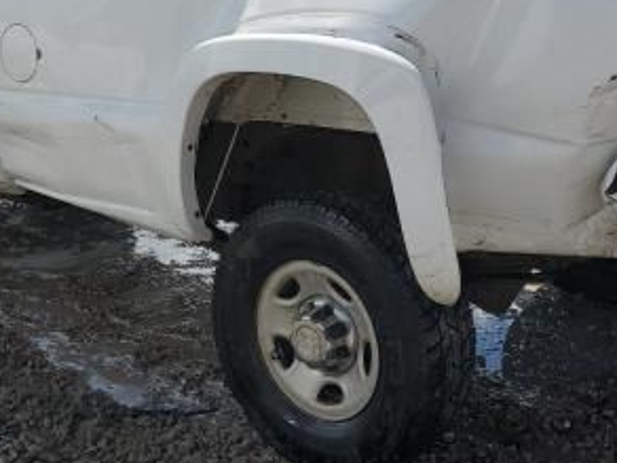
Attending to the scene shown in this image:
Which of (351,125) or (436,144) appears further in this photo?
(351,125)

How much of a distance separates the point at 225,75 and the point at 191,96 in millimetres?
140

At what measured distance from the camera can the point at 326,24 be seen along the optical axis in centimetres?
277

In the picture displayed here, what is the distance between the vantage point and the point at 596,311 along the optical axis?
450cm

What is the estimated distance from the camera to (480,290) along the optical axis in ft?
10.1

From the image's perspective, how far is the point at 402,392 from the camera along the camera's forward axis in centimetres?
289

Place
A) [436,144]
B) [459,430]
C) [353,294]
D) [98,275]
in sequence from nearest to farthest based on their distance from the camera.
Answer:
[436,144] < [353,294] < [459,430] < [98,275]

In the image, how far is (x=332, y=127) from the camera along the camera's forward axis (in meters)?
3.11

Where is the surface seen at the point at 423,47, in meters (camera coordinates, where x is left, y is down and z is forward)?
(-0.28, -0.45, 2.60)

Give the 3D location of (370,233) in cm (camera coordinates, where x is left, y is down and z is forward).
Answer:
(-17, 0, 290)

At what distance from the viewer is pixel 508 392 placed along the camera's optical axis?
3.79 meters

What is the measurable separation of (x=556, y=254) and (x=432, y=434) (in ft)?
2.10

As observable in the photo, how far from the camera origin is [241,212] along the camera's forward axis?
366 cm

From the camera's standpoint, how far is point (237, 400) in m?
3.38

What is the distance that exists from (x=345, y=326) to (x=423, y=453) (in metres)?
0.46

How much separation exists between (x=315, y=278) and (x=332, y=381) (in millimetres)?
310

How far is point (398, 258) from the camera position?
9.42 feet

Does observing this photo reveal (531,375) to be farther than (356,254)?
Yes

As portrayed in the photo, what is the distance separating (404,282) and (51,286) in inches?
98.5

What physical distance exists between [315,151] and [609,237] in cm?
110

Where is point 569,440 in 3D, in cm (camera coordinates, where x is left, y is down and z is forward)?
(-84, 67, 345)

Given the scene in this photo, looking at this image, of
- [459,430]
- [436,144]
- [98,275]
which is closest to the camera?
[436,144]

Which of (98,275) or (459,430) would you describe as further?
(98,275)
